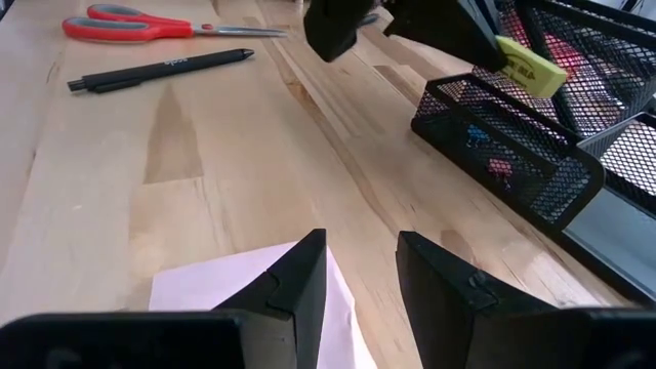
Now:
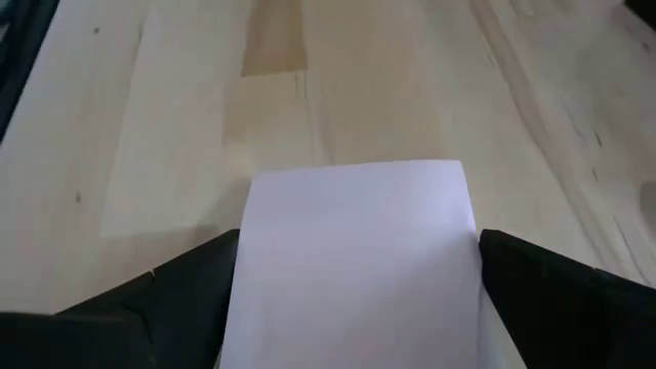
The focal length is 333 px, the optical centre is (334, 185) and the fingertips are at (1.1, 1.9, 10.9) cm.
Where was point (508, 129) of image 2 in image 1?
[358, 206]
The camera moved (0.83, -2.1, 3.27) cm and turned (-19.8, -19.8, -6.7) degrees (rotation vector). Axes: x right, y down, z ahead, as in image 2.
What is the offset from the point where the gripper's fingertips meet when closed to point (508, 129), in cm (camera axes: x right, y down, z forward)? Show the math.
Match in image 1: (358, 206)
Lens distortion: small
With the camera's turn undone = (358, 206) rotated by (19.8, 19.8, 6.7) degrees = (491, 94)
Disparity in y = 94 - 129 = -35 px
Pixels from centre = 94 - 185 = -91 px
Depth = (focal length * move down - pixels from centre * move ahead) / disparity = (333 * (-2.1) - (-91) * 3.27) / (-35) = (-699.3 - (-297.57)) / (-35) = -401.73 / (-35) = 11.5 cm
Right of the camera = (x - centre x) * depth / focal length = (508 - 334) * 11.5 / 333 = 6.0 cm
Down from the camera = (y - centre y) * depth / focal length = (129 - 185) * 11.5 / 333 = -1.9 cm
From the fingertips = (right, down, depth) - fingertips = (6.0, -1.9, 11.5) - (1.1, 1.9, 10.9) = (4.9, -3.8, 0.6) cm
If I closed now, would that point be between the fingertips? no
